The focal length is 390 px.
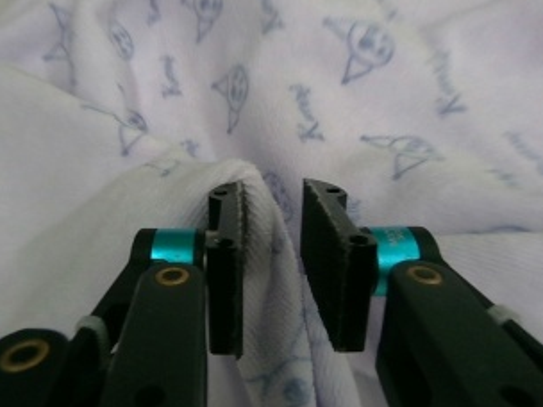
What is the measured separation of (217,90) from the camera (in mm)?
183

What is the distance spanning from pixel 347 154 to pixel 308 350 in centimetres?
9.2

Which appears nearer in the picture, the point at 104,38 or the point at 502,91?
the point at 104,38

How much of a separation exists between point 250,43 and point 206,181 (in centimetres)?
8.6

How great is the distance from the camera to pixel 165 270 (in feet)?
0.23

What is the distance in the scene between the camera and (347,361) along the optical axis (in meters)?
0.12

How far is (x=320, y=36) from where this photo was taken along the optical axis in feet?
0.62

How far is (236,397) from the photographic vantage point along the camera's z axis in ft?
0.37

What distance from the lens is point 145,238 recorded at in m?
0.08

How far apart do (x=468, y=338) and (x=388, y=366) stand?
2.1cm

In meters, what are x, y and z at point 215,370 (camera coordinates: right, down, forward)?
(-0.017, 0.050, 0.116)

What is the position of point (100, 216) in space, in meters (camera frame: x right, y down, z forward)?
(-0.065, 0.005, 0.142)

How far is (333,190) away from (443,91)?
0.12 m

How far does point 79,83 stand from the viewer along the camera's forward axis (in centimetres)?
17.1

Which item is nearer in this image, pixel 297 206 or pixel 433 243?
pixel 433 243

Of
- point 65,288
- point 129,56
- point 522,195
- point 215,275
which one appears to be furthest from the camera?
point 129,56

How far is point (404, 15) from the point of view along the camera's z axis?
0.21m

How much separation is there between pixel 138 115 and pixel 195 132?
0.03 metres

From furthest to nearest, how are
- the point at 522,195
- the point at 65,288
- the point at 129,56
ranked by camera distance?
1. the point at 129,56
2. the point at 522,195
3. the point at 65,288

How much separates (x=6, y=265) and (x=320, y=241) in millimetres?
121

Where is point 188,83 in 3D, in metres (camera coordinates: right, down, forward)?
(-0.041, -0.059, 0.187)

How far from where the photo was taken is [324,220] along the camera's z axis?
0.09 m

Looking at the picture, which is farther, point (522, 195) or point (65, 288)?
point (522, 195)
